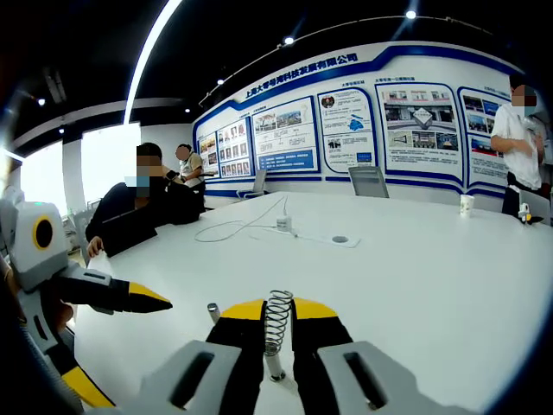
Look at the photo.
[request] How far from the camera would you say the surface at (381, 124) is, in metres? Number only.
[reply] 1.596
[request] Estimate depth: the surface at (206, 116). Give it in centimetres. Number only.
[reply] 360.0
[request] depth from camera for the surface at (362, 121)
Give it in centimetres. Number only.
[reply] 172.5
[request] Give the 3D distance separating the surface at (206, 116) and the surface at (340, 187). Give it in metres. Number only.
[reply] 3.499
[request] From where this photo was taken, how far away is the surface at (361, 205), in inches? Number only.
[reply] 29.6
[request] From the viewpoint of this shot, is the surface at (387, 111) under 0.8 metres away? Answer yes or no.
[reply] no
